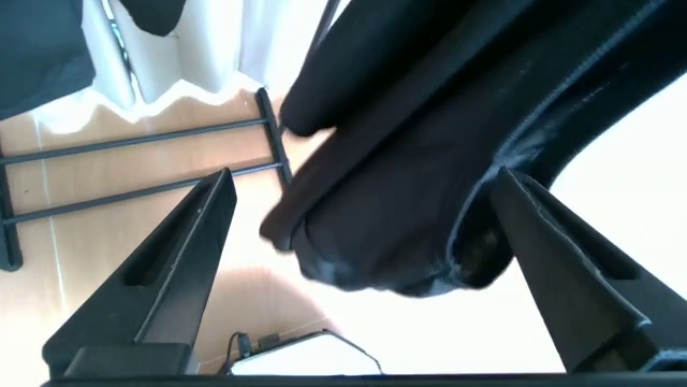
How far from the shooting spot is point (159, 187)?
1.070 metres

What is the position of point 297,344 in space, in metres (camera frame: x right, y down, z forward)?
(-0.109, 0.385, 0.897)

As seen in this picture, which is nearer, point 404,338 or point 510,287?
point 404,338

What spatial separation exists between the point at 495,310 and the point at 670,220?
0.628 m

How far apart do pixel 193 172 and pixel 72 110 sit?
1.238 ft

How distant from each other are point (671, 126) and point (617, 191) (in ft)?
0.847

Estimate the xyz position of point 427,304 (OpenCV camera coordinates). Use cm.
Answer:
(31.3, 39.7, 126.0)

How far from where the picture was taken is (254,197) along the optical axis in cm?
117.2

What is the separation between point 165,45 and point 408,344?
1180 millimetres

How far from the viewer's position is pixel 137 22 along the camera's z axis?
56.6 centimetres

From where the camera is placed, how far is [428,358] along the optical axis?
3.953 feet

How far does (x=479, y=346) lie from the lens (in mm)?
1285

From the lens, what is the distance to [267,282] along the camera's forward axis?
3.627 ft

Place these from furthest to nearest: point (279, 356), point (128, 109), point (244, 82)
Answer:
point (244, 82), point (128, 109), point (279, 356)

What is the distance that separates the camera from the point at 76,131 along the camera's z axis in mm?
1043

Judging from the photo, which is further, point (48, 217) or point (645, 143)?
point (645, 143)

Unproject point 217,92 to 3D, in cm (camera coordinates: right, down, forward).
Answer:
(-42.4, -34.8, 120.9)

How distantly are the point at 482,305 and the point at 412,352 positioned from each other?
1.153 feet

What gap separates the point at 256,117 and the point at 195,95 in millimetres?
212

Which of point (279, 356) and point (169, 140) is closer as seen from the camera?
point (279, 356)

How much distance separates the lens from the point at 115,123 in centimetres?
108.7

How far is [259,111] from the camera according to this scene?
4.151 ft

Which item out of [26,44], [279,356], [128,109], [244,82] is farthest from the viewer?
[244,82]
